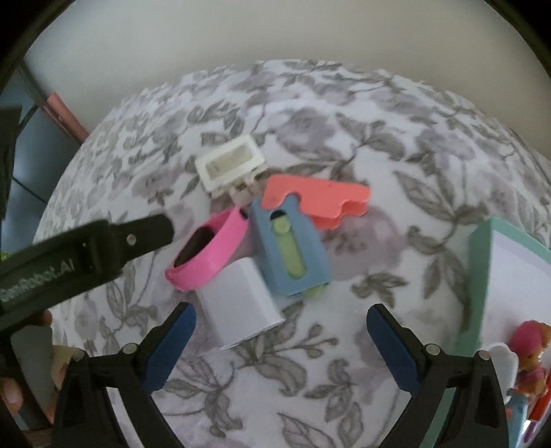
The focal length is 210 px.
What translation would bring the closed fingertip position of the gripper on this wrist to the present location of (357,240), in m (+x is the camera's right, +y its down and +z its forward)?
(0.052, -0.038, 0.007)

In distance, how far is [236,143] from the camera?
154 millimetres

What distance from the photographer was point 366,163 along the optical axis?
6.14 inches

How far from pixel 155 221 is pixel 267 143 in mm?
130

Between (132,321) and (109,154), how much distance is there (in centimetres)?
33.1

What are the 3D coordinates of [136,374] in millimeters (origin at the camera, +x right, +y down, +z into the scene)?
(-52, 47, 53)

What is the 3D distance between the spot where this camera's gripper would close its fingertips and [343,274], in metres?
0.043

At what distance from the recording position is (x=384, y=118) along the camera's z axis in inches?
6.76

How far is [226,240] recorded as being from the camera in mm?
120

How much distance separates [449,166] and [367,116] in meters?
0.097

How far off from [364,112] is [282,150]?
10.2 cm

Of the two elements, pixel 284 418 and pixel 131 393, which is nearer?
pixel 131 393

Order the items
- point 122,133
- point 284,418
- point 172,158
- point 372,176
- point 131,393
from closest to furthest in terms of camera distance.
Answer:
point 131,393 < point 284,418 < point 372,176 < point 172,158 < point 122,133

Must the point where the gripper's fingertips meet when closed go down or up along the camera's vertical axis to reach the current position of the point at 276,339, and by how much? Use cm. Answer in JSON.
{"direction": "down", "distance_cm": 2.5}

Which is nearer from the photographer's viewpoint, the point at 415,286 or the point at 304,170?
the point at 415,286

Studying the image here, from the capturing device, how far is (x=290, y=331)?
125 mm

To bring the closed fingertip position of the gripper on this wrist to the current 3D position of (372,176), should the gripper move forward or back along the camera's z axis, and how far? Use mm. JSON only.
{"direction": "forward", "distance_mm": 22}

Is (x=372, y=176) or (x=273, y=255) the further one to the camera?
(x=372, y=176)

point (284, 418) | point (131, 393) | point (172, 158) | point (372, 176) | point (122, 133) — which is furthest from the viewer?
point (122, 133)

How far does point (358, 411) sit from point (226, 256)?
130 mm

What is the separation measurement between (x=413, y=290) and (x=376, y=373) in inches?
2.29

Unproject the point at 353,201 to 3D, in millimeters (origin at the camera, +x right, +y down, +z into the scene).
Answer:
(47, -27, 128)

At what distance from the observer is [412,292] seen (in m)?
0.116

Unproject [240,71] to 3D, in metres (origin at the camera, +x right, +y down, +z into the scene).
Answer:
(-0.066, -0.294, 0.273)

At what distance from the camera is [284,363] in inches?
4.63

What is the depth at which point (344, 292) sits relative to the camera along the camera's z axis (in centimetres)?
12.7

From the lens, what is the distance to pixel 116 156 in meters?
0.262
